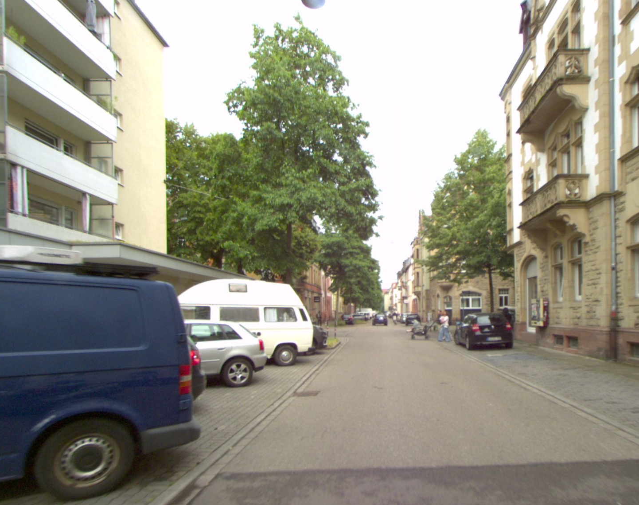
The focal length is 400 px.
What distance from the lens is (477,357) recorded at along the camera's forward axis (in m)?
12.5

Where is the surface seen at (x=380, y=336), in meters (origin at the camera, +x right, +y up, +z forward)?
(4.01, -5.33, 24.95)

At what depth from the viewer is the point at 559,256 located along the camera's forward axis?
13350 mm

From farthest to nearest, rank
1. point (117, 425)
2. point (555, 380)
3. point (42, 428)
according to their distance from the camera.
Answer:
point (555, 380) → point (117, 425) → point (42, 428)

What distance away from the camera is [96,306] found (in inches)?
150

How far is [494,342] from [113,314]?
13054mm

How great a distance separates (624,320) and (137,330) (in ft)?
36.3

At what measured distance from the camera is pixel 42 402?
338 cm

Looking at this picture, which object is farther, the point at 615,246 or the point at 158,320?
the point at 615,246

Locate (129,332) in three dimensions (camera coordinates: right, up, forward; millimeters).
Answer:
(-1652, -739, 3856)

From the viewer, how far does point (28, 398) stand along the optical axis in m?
3.36

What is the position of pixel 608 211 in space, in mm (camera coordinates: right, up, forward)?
(7848, 1144, 10127)

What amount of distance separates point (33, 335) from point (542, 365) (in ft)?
35.4

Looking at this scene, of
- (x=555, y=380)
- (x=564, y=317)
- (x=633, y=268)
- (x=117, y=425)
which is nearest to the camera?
(x=117, y=425)

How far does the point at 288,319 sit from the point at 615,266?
9.27m

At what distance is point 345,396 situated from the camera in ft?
26.2

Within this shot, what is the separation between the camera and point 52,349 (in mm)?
3546

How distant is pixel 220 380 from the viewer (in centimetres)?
861

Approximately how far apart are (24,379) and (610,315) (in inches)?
471

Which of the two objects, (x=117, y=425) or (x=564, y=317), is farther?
(x=564, y=317)

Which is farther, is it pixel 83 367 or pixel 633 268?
pixel 633 268

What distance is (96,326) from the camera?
3.73 m

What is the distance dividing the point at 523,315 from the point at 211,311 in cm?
1344
